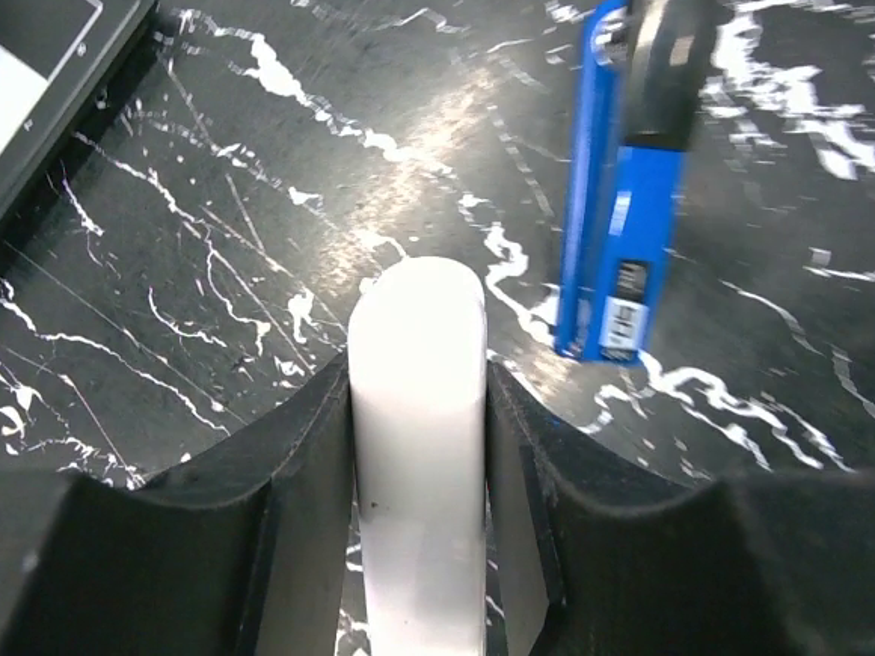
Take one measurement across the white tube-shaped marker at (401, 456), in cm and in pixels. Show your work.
Physical size: about 2.7 cm
Edge pixels: (355, 456), (485, 456)
Apparent size = 485 - 355 = 130 px
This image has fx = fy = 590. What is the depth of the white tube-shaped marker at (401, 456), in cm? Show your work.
Distance = focal length * physical size / apparent size = 590 * 2.7 / 130 = 12.3 cm
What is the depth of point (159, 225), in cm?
24.9
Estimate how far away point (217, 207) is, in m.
0.250
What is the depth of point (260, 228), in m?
0.251
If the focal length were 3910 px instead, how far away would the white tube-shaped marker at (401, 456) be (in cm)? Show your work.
Distance = focal length * physical size / apparent size = 3910 * 2.7 / 130 = 81.2 cm
